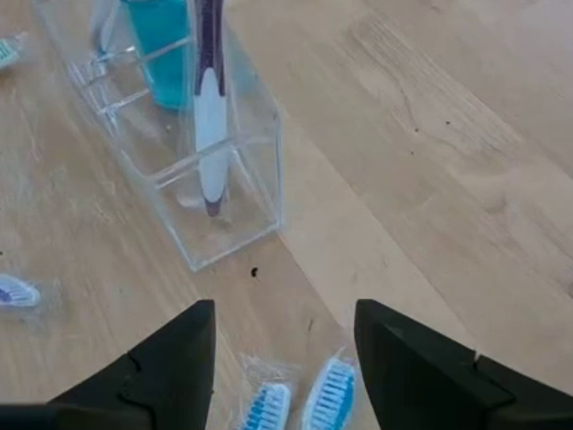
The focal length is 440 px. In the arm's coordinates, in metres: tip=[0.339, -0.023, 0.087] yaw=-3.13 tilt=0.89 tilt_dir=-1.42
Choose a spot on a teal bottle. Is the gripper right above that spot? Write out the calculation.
Teal bottle: pixel (162, 43)
Where the gripper would land: (301, 387)
Error right in the image ~ -0.058 m
Error up in the image ~ 0.160 m
Image right, in the arm's axes = (cos(yaw), sin(yaw)) = (cos(-3.13), sin(-3.13)) = (-1.000, -0.012)
Image up, in the arm's axes = (-sin(yaw), cos(yaw)) = (0.012, -1.000)
Move = error right * image right + error up * image up = -0.058 * (-1.000, -0.012) + 0.160 * (0.012, -1.000) = (0.060, -0.159) m
Target = tip + move = (0.339, -0.023) + (0.060, -0.159) = (0.399, -0.182) m
Length of the move = sqrt(0.060**2 + (-0.159)**2) = 0.170 m
Lined up (within 0.02 m)? 0.170 >= 0.02, so no
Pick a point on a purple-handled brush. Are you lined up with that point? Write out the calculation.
Purple-handled brush: pixel (208, 104)
Where the gripper would land: (301, 387)
Error right in the image ~ -0.030 m
Error up in the image ~ 0.104 m
Image right, in the arm's axes = (cos(yaw), sin(yaw)) = (cos(-3.13), sin(-3.13)) = (-1.000, -0.012)
Image up, in the arm's axes = (-sin(yaw), cos(yaw)) = (0.012, -1.000)
Move = error right * image right + error up * image up = -0.030 * (-1.000, -0.012) + 0.104 * (0.012, -1.000) = (0.031, -0.104) m
Target = tip + move = (0.339, -0.023) + (0.031, -0.104) = (0.370, -0.127) m
Length of the move = sqrt(0.031**2 + (-0.104)**2) = 0.109 m
Lined up (within 0.02 m)? 0.109 >= 0.02, so no
